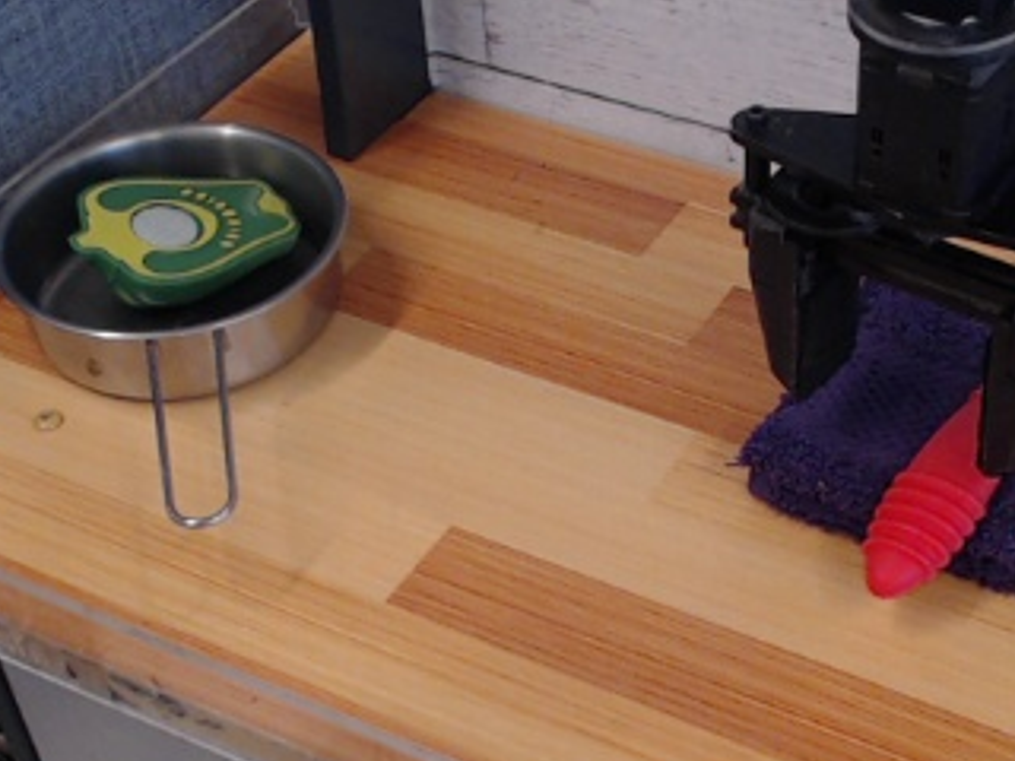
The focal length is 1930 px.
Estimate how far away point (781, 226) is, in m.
0.441
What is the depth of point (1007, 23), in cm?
38.2
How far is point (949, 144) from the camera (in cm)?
40.0
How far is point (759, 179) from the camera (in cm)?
45.1
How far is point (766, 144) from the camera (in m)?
0.437
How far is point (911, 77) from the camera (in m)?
0.396
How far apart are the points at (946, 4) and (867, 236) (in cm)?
7.0
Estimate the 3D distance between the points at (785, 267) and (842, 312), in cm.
3.1
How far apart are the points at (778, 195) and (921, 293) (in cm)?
4.1
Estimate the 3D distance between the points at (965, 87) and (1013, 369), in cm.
6.5
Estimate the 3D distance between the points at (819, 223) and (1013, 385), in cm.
6.0
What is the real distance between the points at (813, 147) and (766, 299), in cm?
4.0
